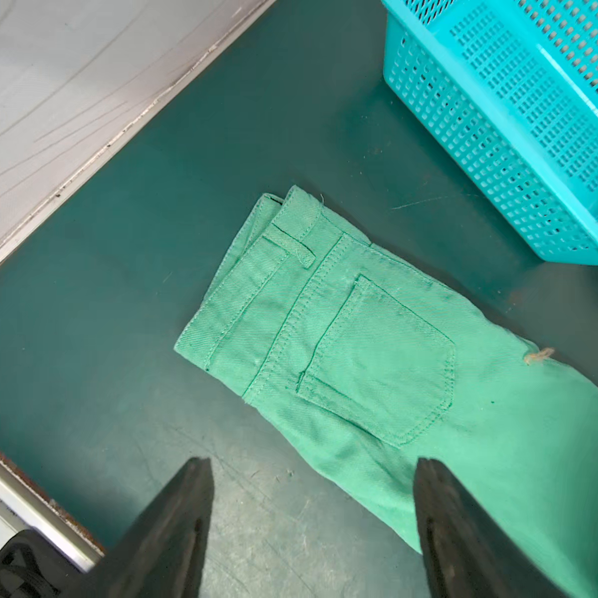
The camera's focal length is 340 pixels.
- Which horizontal and vertical shift centers the end effector on the turquoise basket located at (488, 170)?
- Right by 17.1 centimetres, up by 4.0 centimetres
- What's the camera's distance to the turquoise basket?
- 33.4 centimetres
